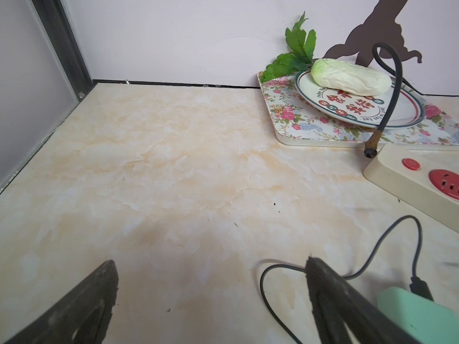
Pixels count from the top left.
Operator: The gripper must shift which way to line up with the cream power strip, left or right? Answer in a sentence.
Robot: With the gripper as reference, the cream power strip sits to the right.
